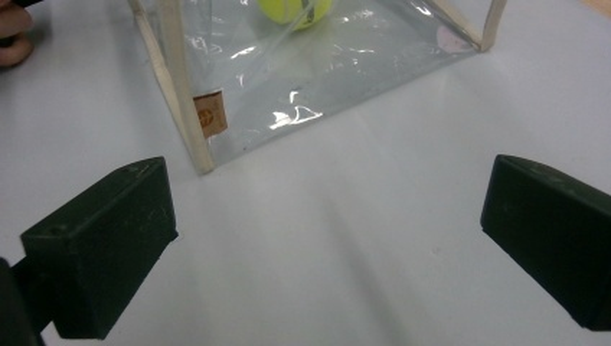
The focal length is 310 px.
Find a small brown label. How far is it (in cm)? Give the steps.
Location: (209, 103)
Endpoints: (199, 118), (224, 111)
Apparent span = √((224 - 199)² + (118 - 111)²) = 26 px
Physical span ≈ 1.6 cm
Distance from the camera = focal length × physical span / apparent span = 310 × 1.6 / 26 = 19.1 cm
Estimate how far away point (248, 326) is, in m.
0.170
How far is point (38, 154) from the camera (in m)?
0.238
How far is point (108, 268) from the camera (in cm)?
6.2
